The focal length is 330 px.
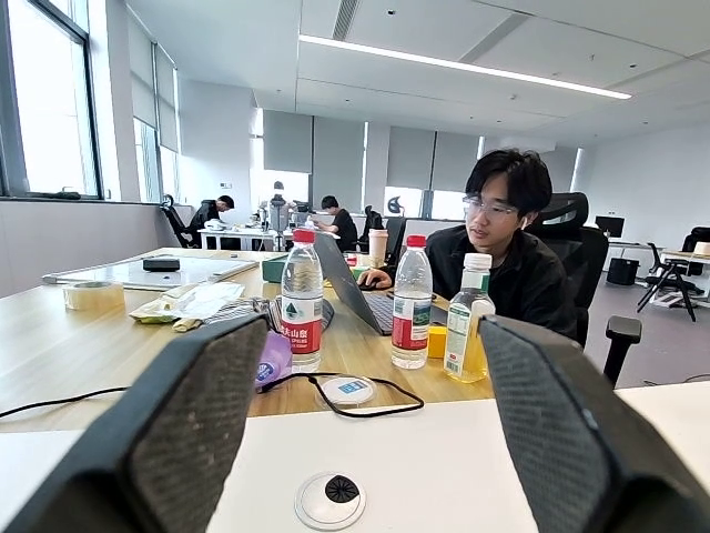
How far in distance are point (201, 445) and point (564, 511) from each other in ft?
0.23

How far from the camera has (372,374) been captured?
519 mm

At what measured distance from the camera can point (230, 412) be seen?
0.08 metres

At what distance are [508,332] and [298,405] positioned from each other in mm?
387

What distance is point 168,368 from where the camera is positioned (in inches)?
2.54

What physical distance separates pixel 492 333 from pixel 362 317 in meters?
0.69

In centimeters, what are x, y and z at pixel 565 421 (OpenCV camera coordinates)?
(3.4, 2.2, 5.9)

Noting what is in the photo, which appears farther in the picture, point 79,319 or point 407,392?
point 79,319

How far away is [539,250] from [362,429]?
2.569ft

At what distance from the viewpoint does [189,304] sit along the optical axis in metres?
0.70

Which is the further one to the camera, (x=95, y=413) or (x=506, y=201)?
(x=506, y=201)

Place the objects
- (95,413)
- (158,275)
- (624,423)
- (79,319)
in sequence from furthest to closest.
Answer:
(158,275) > (79,319) > (95,413) > (624,423)

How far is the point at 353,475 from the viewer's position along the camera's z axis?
306 mm

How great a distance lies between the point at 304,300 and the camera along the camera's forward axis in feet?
1.66

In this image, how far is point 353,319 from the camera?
0.77 metres

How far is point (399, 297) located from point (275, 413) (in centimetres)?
25.8

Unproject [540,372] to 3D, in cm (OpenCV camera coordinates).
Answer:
(3.4, 1.6, 6.6)

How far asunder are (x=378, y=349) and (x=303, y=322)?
0.17 m

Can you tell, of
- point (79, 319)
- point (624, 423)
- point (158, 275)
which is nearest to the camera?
point (624, 423)

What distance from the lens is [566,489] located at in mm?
58

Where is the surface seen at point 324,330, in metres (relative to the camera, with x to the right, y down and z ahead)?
(-0.087, 0.077, 0.687)

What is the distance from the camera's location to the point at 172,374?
6.3 centimetres

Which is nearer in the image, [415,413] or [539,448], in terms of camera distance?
[539,448]
